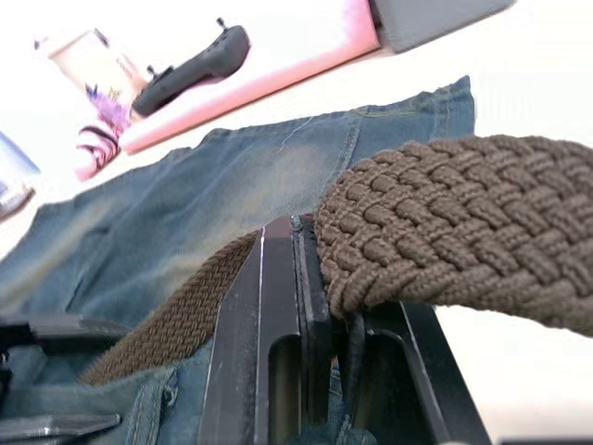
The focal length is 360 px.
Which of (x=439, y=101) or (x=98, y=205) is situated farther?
(x=98, y=205)

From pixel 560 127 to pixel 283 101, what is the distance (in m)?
0.294

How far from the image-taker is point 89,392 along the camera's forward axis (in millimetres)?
179

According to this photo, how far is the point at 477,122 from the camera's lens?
217 millimetres

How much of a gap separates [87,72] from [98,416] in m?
0.573

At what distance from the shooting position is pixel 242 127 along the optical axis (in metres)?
0.394

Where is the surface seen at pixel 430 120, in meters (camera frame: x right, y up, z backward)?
(0.089, 0.063, -0.236)

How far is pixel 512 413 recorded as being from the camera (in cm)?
10.6

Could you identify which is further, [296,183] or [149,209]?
[149,209]

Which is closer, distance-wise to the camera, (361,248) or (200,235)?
(361,248)

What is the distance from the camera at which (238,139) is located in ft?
1.229

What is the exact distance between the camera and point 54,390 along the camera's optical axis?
0.186 meters

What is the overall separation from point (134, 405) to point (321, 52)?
378 millimetres

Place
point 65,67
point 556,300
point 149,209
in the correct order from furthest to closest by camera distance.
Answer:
point 65,67 > point 149,209 > point 556,300

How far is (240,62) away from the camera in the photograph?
0.480 meters

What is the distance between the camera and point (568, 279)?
0.162 ft

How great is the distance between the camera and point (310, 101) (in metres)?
0.375

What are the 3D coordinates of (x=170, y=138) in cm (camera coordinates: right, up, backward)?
(-18.8, 11.8, -54.2)

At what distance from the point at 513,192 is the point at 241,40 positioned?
1.642 ft

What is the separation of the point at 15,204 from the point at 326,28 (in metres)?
0.621

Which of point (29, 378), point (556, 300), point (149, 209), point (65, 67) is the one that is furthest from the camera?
point (65, 67)

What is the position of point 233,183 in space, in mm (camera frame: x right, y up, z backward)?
(-52, 29, -308)

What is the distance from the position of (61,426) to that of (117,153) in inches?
21.47
